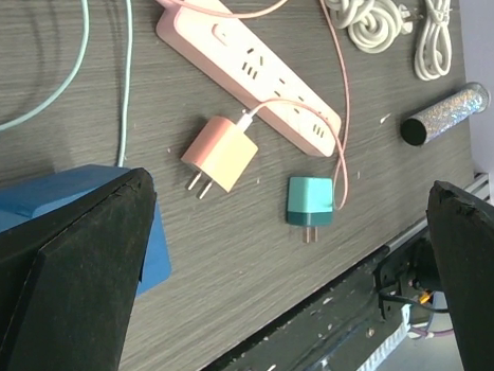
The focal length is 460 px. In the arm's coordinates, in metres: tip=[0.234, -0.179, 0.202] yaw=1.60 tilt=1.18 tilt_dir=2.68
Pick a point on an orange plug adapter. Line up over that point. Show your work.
Orange plug adapter: pixel (221, 151)
Spot straight below the gripper: (85, 177)
Error right in the picture ≈ 0.105 m
Error up in the picture ≈ 0.017 m
Picture right, in the arm's axes = (cos(yaw), sin(yaw)) = (cos(1.60), sin(1.60)) = (-0.029, 1.000)
Picture up, in the arm's axes = (-sin(yaw), cos(yaw)) = (-1.000, -0.029)
Move = error right · picture right + error up · picture up = 0.105 · (-0.029, 1.000) + 0.017 · (-1.000, -0.029) = (-0.020, 0.105) m
New position = tip + move = (0.234, -0.179) + (-0.020, 0.105) = (0.214, -0.074) m
Distance to move = √((-0.020)² + 0.105²) = 0.107 m
Lined up to begin with (within 0.02 m)? 0.107 ≥ 0.02, so no
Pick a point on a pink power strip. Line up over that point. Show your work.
Pink power strip: pixel (216, 41)
Spot straight below the gripper: (85, 177)
Error right in the picture ≈ 0.099 m
Error up in the picture ≈ 0.097 m
Picture right, in the arm's axes = (cos(yaw), sin(yaw)) = (cos(1.60), sin(1.60)) = (-0.029, 1.000)
Picture up, in the arm's axes = (-sin(yaw), cos(yaw)) = (-1.000, -0.029)
Move = error right · picture right + error up · picture up = 0.099 · (-0.029, 1.000) + 0.097 · (-1.000, -0.029) = (-0.100, 0.096) m
New position = tip + move = (0.234, -0.179) + (-0.100, 0.096) = (0.134, -0.083) m
Distance to move = √((-0.100)² + 0.096²) = 0.139 m
Lined up to begin with (within 0.02 m)? 0.139 ≥ 0.02, so no
